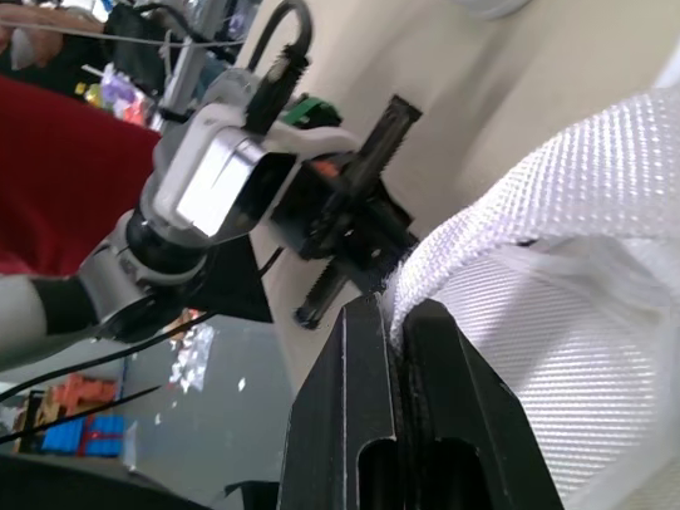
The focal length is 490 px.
point [338, 348] or point [232, 84] farther away	point [232, 84]
point [463, 32] or point [553, 222] farther away	point [463, 32]
point [265, 121] or point [547, 34] farther away	point [547, 34]
measured distance point [556, 28] to point [547, 34]	0.5 cm
